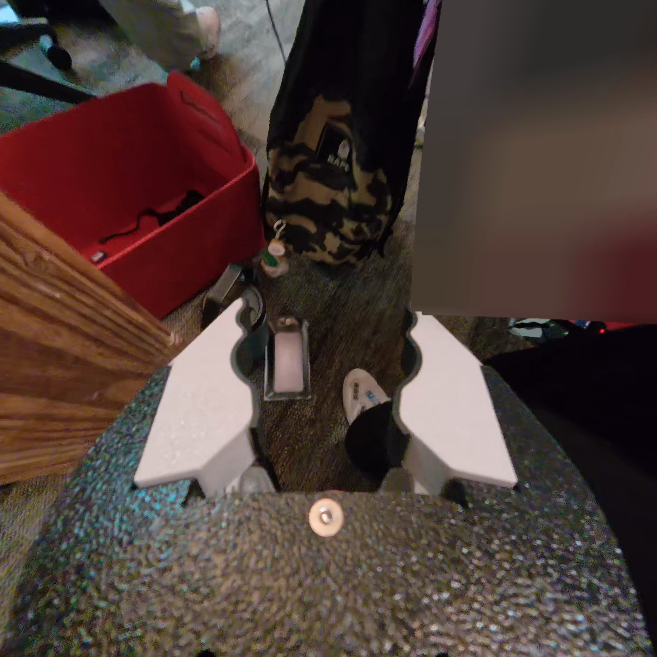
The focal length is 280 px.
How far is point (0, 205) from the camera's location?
0.447 ft

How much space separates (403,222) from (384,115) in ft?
1.85

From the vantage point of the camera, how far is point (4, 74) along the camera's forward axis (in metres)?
0.64

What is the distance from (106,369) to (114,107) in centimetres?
59.6

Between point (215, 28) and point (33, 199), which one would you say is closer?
point (33, 199)

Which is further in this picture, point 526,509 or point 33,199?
point 33,199

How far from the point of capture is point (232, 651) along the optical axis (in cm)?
3.7

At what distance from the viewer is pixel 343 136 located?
17.44 inches

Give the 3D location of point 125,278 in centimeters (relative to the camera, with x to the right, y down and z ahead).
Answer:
(-34.7, -8.6, 47.2)

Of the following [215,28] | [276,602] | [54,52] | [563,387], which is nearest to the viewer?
[276,602]

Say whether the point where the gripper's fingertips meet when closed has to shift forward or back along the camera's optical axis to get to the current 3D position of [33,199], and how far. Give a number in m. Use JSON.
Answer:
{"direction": "forward", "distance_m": 0.390}

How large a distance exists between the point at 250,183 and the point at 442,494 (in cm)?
61.7

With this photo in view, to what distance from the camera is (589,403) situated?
18.7 cm

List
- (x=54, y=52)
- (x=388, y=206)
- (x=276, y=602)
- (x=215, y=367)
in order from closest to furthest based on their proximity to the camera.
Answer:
(x=276, y=602)
(x=215, y=367)
(x=388, y=206)
(x=54, y=52)

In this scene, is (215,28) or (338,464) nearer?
(338,464)

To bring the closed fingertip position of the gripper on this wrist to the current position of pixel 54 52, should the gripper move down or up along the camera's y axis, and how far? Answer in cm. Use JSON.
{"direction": "up", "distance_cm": 81.6}

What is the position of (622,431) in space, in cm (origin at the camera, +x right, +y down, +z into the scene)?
(16.8, 5.9, 15.7)

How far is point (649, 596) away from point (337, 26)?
53.5 cm

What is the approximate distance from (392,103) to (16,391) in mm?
481

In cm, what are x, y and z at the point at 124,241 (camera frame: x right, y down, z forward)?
(-52.2, -22.2, 70.5)

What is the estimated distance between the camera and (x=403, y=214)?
0.91 meters

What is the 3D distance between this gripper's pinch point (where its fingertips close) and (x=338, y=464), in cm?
58.4

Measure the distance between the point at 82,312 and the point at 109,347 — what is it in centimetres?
5.7

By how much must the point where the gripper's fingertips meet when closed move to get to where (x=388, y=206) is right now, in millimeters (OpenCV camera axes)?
(106, -200, 333)

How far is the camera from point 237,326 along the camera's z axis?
0.359 ft

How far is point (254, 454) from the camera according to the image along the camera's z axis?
0.07 m

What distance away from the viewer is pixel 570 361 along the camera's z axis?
14.22 inches
